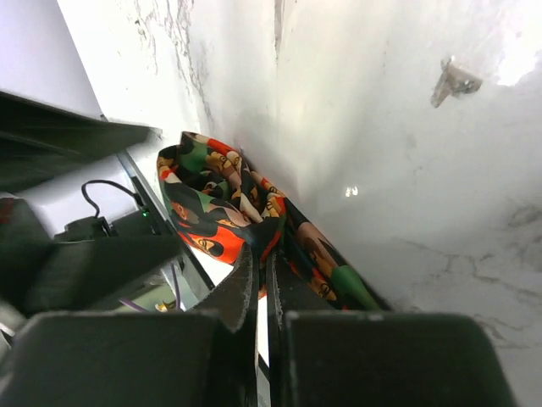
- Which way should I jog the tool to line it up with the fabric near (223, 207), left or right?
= left
